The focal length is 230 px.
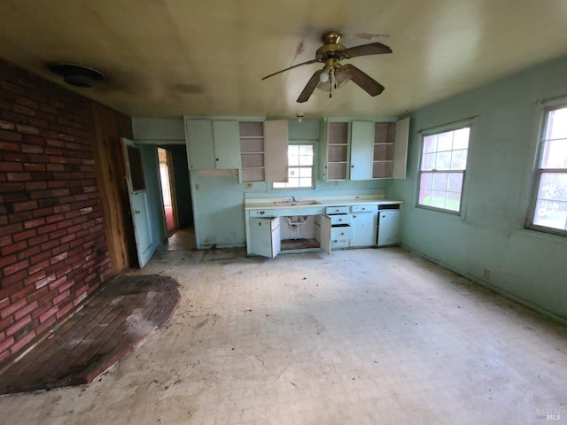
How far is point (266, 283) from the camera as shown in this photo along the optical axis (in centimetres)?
299

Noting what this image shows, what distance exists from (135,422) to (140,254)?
8.44ft

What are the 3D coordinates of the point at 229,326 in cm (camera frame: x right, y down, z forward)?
(-51, 109, 218)

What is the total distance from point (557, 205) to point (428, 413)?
2.31 metres

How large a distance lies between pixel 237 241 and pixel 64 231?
2527 millimetres

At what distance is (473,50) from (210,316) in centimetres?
340

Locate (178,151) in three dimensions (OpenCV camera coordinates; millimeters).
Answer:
(-2873, -1661, 6219)

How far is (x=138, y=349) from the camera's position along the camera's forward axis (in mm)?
1887

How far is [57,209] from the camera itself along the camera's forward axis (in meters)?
2.26

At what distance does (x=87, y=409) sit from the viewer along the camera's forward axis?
141cm

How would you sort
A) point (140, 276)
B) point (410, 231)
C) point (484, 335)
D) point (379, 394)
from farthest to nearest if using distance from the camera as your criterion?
point (410, 231), point (140, 276), point (484, 335), point (379, 394)

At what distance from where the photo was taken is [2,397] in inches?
57.7

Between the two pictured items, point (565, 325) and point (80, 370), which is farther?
point (565, 325)

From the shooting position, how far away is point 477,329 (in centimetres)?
206

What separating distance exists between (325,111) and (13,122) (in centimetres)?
355

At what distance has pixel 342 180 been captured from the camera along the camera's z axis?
432cm

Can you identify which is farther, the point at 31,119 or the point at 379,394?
the point at 31,119

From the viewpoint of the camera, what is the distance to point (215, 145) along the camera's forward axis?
387cm

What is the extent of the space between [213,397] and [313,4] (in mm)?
2510

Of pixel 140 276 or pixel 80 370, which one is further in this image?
pixel 140 276

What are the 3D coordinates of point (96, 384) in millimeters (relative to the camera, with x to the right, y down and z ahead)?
(-1299, 1195, 1575)

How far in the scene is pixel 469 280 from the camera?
2951 mm

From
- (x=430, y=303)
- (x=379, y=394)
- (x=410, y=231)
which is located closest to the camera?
(x=379, y=394)
